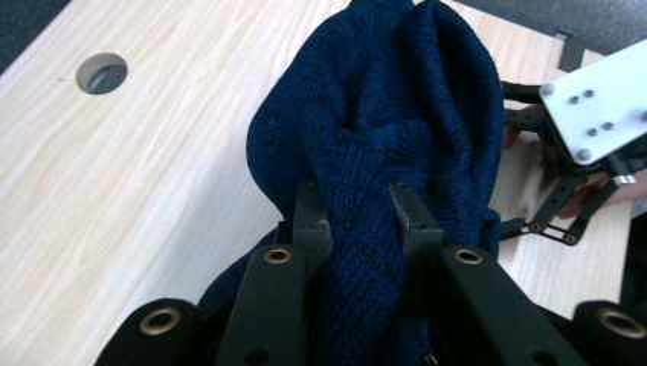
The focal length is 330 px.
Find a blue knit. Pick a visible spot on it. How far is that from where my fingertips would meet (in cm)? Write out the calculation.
Where the fingertips would meet: pixel (351, 205), depth ≈ 11.4 cm
Blue knit: pixel (380, 113), depth ≈ 13.5 cm
Ahead = object depth - fingertip depth = 13.5 - 11.4 = 2.1 cm
Right of the fingertips ≈ 1.4 cm
Down from the fingertips ≈ -3.6 cm
Distance = √(ahead² + right² + down²) = √(2.1² + 1.4² + (-3.6)²) = 4.4 cm
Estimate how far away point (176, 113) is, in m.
0.318
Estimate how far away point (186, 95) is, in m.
0.325
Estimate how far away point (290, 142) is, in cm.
12.8
